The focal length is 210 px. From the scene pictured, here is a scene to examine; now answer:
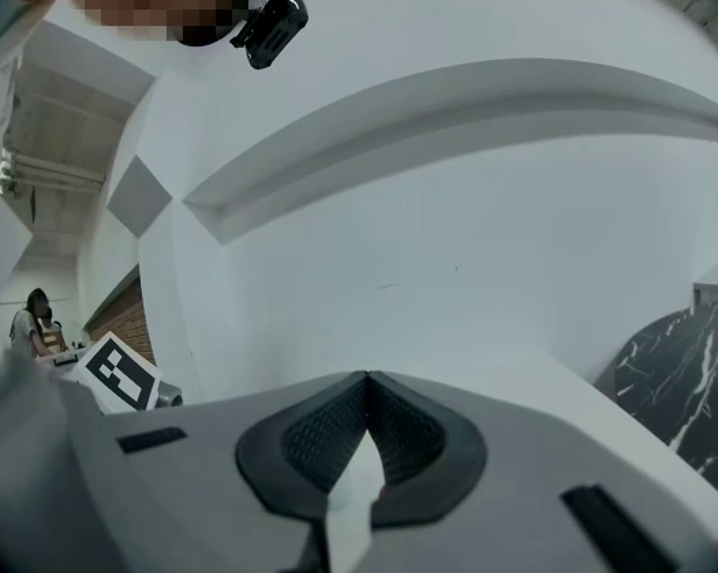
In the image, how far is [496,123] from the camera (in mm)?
393

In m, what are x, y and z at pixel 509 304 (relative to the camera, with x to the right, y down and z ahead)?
(0.369, 0.049, 0.436)

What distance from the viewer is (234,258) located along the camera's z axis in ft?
2.194

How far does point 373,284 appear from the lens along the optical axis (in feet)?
1.744

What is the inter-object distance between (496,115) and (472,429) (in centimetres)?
69.5

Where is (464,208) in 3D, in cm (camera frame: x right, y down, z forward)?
(25.8, -19.1, 44.8)

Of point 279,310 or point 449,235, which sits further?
point 279,310

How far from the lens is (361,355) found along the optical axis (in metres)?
0.559

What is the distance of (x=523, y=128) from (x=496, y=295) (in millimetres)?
464

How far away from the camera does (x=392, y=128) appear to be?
18.70 inches

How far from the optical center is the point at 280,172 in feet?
1.918

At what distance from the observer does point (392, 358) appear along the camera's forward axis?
53.3 cm

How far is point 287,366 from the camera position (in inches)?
25.11

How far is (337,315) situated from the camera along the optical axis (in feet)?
1.865

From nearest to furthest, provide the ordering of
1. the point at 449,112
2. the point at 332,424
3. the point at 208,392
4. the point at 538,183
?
the point at 332,424 → the point at 538,183 → the point at 449,112 → the point at 208,392

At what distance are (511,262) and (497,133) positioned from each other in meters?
0.348

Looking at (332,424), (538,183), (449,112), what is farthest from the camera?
(449,112)

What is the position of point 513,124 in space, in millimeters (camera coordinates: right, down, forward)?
(415, -432, 378)

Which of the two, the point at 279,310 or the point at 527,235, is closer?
the point at 527,235

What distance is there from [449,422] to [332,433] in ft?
0.166

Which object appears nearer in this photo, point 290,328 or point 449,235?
point 449,235

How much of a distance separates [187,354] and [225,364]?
132 mm

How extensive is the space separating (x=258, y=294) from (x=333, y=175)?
0.442m
